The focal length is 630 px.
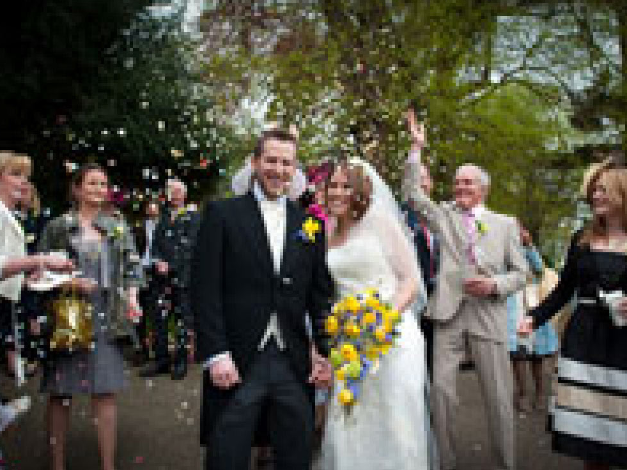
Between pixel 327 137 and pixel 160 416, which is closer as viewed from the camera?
pixel 160 416

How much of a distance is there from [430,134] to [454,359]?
4.62 m

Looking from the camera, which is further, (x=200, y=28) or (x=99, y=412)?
(x=200, y=28)

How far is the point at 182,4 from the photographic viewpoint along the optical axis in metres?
12.1

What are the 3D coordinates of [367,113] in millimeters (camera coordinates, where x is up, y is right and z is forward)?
(1415, 631, 7310)

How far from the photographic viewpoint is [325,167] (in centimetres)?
427

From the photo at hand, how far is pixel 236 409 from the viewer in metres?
2.96

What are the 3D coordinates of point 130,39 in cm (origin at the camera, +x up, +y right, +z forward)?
(353, -330, 1134)

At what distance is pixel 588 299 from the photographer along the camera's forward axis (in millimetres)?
3784

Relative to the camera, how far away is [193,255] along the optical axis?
3.13 metres

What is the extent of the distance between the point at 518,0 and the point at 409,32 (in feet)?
14.6

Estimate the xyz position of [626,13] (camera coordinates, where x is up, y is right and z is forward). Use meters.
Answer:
(3.38, 4.79, 9.60)

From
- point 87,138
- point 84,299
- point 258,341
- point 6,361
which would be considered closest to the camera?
point 258,341

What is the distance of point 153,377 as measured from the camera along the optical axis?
26.6 ft

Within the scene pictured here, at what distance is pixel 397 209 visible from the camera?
4253 millimetres

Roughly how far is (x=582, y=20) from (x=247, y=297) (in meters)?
10.1

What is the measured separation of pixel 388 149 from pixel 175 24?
6.60 metres

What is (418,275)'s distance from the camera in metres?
3.93

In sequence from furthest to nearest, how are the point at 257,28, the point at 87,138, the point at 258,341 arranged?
the point at 257,28 → the point at 87,138 → the point at 258,341

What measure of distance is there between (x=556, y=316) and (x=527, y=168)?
266 centimetres

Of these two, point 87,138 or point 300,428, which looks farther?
point 87,138

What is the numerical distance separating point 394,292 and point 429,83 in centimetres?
525

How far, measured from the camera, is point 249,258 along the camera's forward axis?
3022 mm
